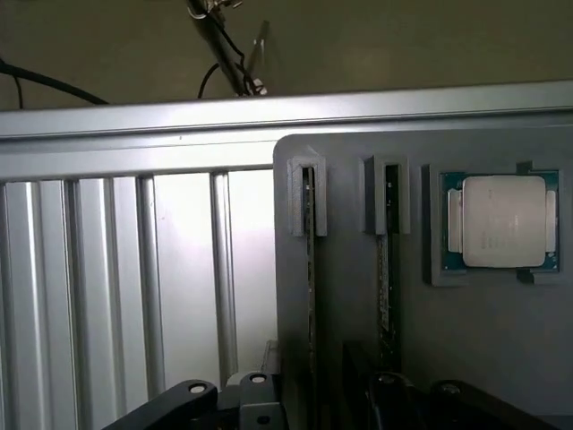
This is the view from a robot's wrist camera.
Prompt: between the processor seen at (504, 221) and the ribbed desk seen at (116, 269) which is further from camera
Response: The ribbed desk is farther.

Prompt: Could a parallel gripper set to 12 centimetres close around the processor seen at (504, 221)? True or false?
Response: True

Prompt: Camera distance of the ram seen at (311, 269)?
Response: It's 15.5 centimetres away.

